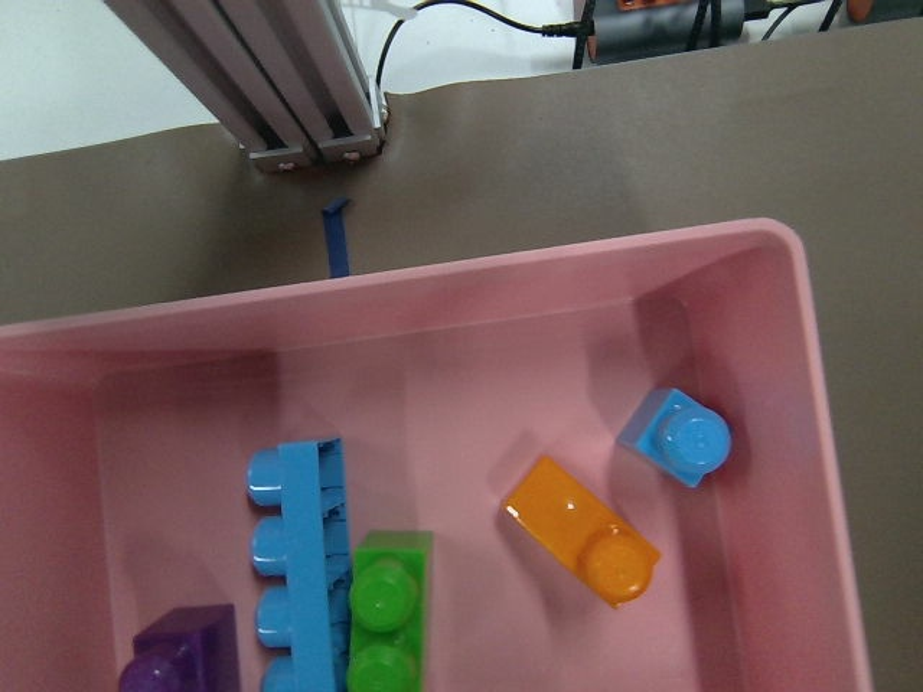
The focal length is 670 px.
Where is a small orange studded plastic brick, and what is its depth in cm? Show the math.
Pixel: (581, 532)
Endpoints: (522, 481), (645, 587)
Apparent size = √((645 - 522)² + (587 - 481)²) = 162 px
True size ≈ 6.8 cm
Distance from the camera = focal length · true size / apparent size = 670 · 6.8 / 162 = 28.1 cm
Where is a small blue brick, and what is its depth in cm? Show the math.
Pixel: (671, 428)
Endpoints: (659, 467), (700, 403)
Apparent size = √((700 - 659)² + (467 - 403)²) = 76 px
True size ≈ 3.3 cm
Distance from the camera = focal length · true size / apparent size = 670 · 3.3 / 76 = 29.1 cm
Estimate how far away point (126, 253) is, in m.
0.345
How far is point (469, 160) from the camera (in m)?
0.342
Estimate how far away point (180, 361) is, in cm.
33.2
